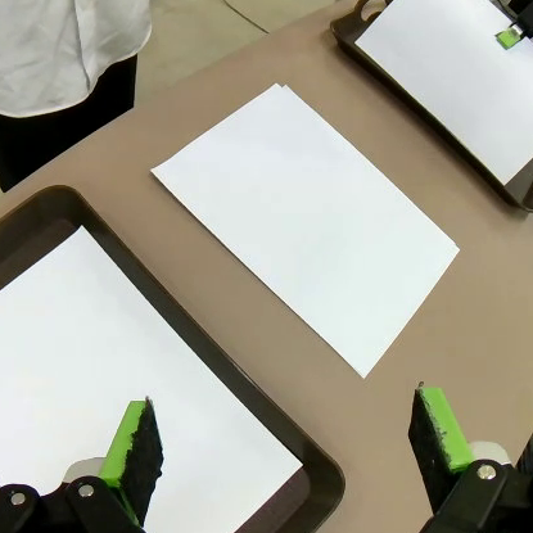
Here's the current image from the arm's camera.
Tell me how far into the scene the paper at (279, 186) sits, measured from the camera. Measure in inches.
19.6 in.

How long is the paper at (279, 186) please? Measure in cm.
30.0 cm.

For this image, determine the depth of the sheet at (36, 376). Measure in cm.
35.9 cm.

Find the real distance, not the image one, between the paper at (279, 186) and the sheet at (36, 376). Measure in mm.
311 mm.

